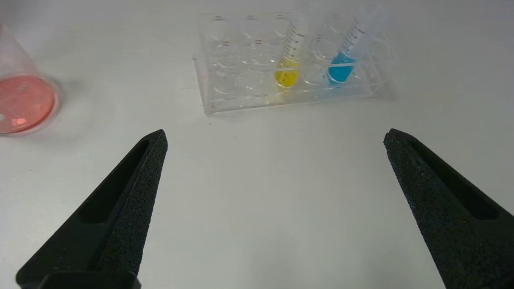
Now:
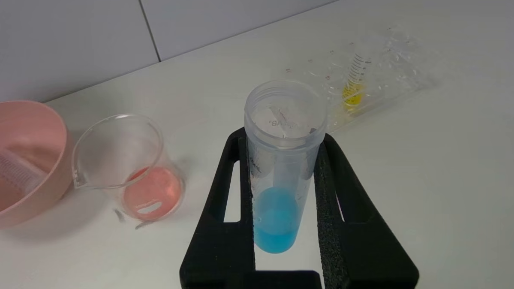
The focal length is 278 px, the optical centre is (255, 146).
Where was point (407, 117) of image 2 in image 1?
[341, 119]
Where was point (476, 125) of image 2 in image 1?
hidden
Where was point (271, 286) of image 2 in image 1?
on the gripper
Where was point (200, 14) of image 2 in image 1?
out of view
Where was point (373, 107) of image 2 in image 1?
[310, 96]
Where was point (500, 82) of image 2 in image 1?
[458, 117]
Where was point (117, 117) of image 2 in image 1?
out of view
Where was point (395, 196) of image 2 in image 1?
[284, 195]
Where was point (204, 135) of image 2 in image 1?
[109, 62]
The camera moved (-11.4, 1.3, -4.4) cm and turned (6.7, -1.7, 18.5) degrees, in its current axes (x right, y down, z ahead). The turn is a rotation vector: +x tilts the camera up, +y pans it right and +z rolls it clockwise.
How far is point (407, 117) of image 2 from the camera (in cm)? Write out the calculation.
In image 1: (341, 119)
Lens distortion: small
Without the rotation = (341, 119) rotated by (-6.7, 1.7, -18.5) degrees = (341, 124)
Parallax in x = 341 - 407 = -66 px
Pixels from centre = 341 - 255 = 86 px
Depth = (focal length * move right - pixels from centre * move ahead) / parallax = (278 * (-11.4) - 86 * (-4.4)) / (-66) = (-3169.2 - (-378.4)) / (-66) = -2790.8 / (-66) = 42.3 cm
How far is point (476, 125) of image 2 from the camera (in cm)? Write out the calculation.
In image 1: hidden, so can't triangulate
Depth by eye ≈ 41.5 cm
